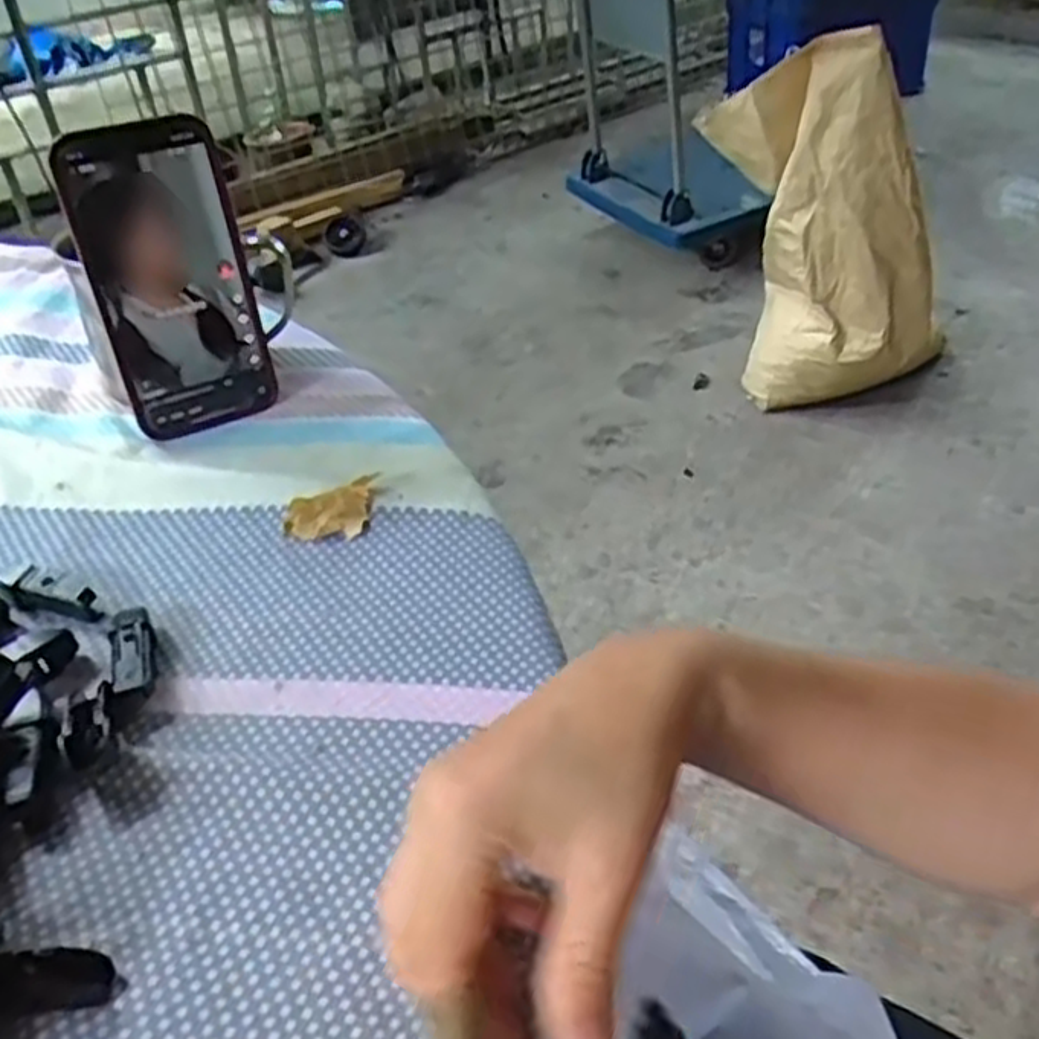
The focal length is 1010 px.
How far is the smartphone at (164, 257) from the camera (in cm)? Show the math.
Opposite edges: (116, 124), (202, 430)
True size across the view ≈ 16.4 cm
Size in pixels = √((202 − 116)² + (430 − 124)²) = 318 px
Distance from the camera = focal length × true size / size in pixels = 1010 × 16.4 / 318 = 52.1 cm
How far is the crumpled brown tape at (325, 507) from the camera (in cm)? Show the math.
Opposite edges: (283, 522), (379, 491)
True size across the view ≈ 4.7 cm
Size in pixels = √((379 − 283)² + (522 − 491)²) = 101 px
Distance from the camera = focal length × true size / size in pixels = 1010 × 4.7 / 101 = 47.0 cm
